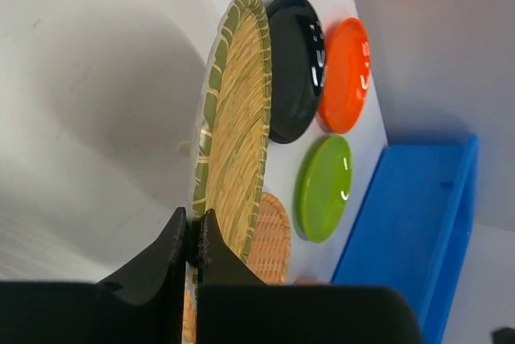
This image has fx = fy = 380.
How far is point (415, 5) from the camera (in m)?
0.494
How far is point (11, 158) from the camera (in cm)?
20.7
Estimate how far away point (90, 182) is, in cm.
24.8
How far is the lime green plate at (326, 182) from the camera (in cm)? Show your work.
Actual size ≈ 14.4 cm
Opposite edges: (315, 241), (332, 137)
Apparent size = √((332 - 315)² + (241 - 137)²) = 105 px
Depth = focal length × actual size / apparent size = 380 × 14.4 / 105 = 52.1 cm
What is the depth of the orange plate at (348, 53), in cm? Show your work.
Actual size ≈ 14.8 cm
Opposite edges: (339, 133), (354, 18)
Apparent size = √((354 - 339)² + (133 - 18)²) = 116 px
Depth = focal length × actual size / apparent size = 380 × 14.8 / 116 = 48.5 cm
